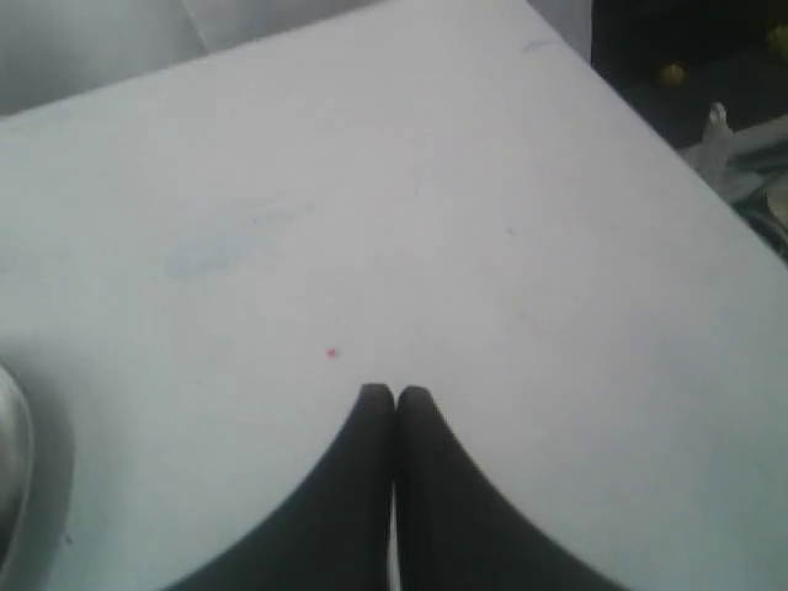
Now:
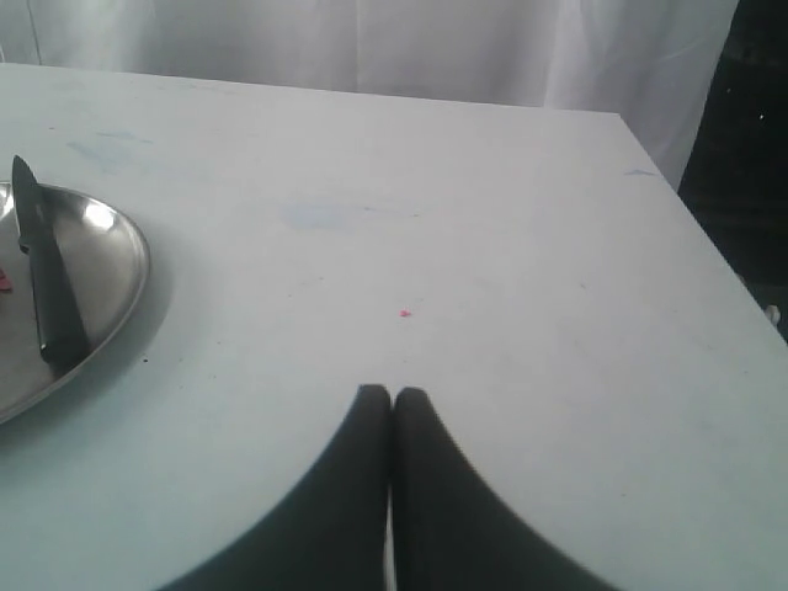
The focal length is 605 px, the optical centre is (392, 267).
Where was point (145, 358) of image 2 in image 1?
[68, 538]
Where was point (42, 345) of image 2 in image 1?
out of view
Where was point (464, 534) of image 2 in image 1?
on the gripper
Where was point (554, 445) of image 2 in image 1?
[535, 473]
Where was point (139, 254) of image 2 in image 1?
[19, 404]
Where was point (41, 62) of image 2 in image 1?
out of view
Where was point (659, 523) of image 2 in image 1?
[667, 534]
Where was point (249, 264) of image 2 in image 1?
[151, 358]
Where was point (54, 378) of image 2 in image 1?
out of view
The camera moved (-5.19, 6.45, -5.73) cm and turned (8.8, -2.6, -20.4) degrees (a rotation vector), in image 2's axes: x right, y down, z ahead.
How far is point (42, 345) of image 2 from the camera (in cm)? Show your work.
In image 1: out of view, so can't triangulate
Depth by eye ≈ 33.4 cm
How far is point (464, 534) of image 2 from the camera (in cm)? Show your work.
In image 1: it moves with the camera, so can't triangulate
Depth by eye ≈ 6.4 cm
